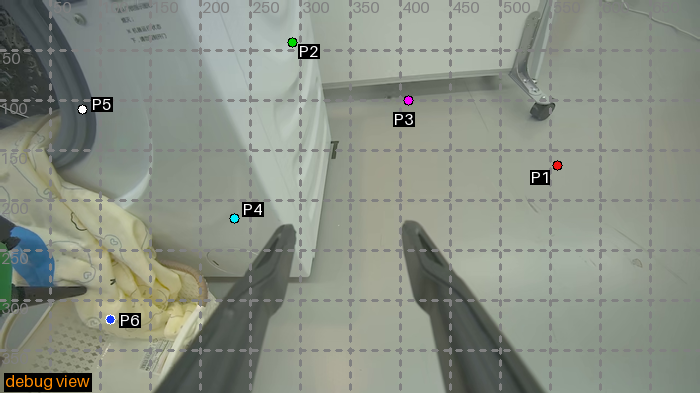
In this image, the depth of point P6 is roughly 379 millimetres.
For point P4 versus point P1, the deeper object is point P1.
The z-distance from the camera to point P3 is 907 millimetres.
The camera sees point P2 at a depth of 423 millimetres.
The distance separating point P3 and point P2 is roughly 568 millimetres.
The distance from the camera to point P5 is 264 millimetres.
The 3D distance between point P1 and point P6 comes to 944 millimetres.
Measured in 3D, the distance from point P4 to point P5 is 195 millimetres.
